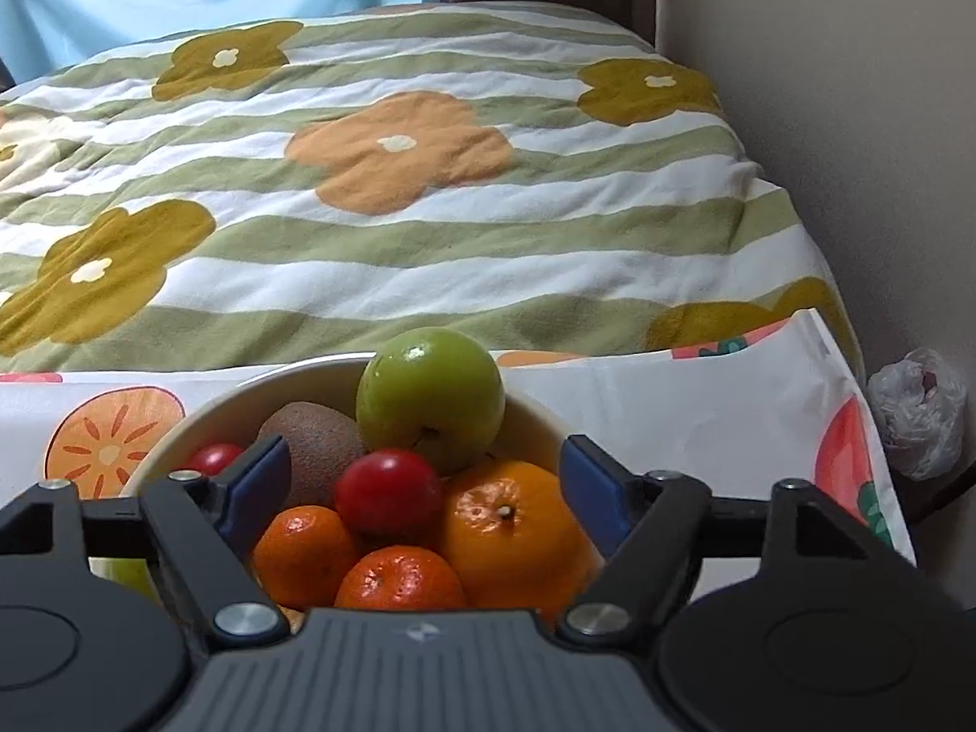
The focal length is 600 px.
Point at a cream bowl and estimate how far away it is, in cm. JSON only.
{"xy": [220, 409], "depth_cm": 23.7}
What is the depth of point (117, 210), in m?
0.705
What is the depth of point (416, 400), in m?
0.198
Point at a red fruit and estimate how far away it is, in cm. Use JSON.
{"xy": [388, 494], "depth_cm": 17.8}
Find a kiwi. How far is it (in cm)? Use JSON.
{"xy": [312, 445], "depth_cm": 21.7}
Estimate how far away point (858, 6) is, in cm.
57.3
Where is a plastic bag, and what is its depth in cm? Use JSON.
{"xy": [918, 413], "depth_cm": 51.1}
